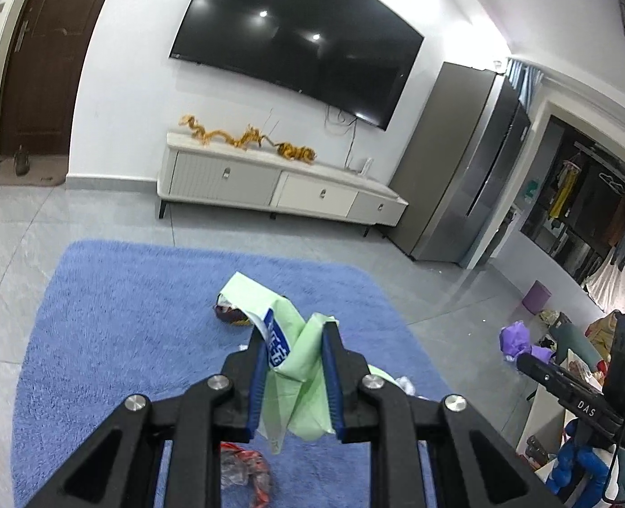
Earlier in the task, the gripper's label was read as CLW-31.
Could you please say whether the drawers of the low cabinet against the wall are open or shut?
The drawers of the low cabinet are shut.
how far away is the blue rug near x=120, y=314 from the camera in this shot
Give it in cm. Use a full sentence.
The camera depth at the blue rug near x=120, y=314 is 26.7 centimeters.
For this image, determine the depth of the point at x=313, y=113. Give it in cm. Use a full sentence.
The point at x=313, y=113 sits 163.5 centimeters from the camera.
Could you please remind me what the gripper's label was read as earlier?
The gripper's label was read as CLW-31.
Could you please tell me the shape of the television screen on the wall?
The television screen is rectangular.
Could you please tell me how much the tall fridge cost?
I'm sorry, but the photo can't show how much the fridge cost.
